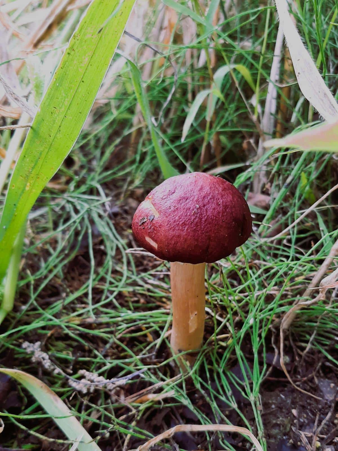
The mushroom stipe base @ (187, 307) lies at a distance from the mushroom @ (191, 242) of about 2.8 inches.
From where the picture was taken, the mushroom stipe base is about 13.0 inches away.
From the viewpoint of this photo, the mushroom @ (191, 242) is 10.9 inches away.
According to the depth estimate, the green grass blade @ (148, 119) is 14.0 inches from the camera.
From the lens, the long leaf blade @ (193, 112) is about 15.0 inches away.
